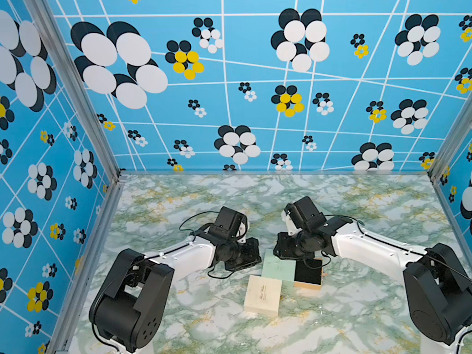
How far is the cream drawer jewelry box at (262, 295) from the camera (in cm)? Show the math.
Real span ≈ 10.1 cm
Opposite edges: (260, 314), (263, 276)
Span in pixels = √((263 - 260)² + (314 - 276)²) = 38 px
Focal length ≈ 340 px
Depth = focal length × real span / span in pixels = 340 × 10.1 / 38 = 90.4 cm
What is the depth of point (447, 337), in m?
0.498
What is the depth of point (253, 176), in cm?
121.6
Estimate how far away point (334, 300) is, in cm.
92.2
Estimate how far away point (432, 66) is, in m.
0.955
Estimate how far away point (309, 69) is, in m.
0.973
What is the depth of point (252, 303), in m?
0.881
